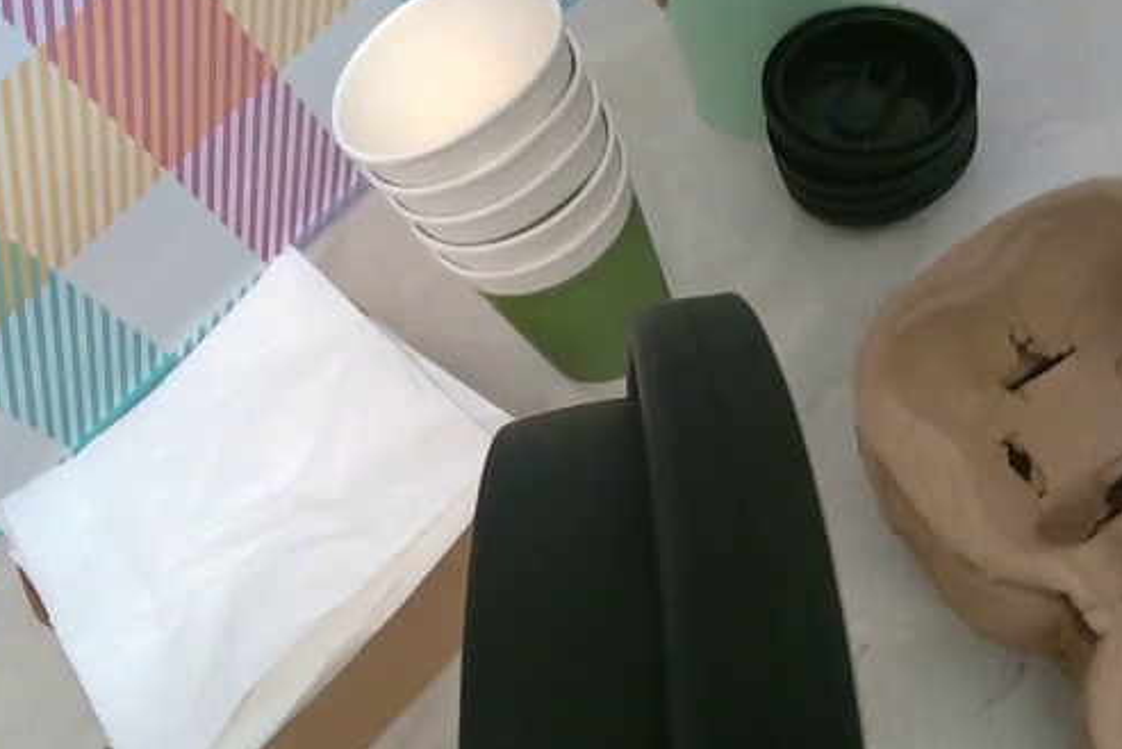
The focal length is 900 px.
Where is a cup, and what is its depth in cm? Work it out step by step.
Location: (465, 69)
Opposite edges: (338, 136), (560, 25)
Apparent span = √((560 − 338)² + (136 − 25)²) = 248 px
True span ≈ 8.3 cm
Depth = focal length × true span ÷ apparent span = 900 × 8.3 ÷ 248 = 30.1 cm
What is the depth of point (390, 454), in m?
0.377
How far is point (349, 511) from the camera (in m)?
0.369
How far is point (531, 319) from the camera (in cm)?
36.7
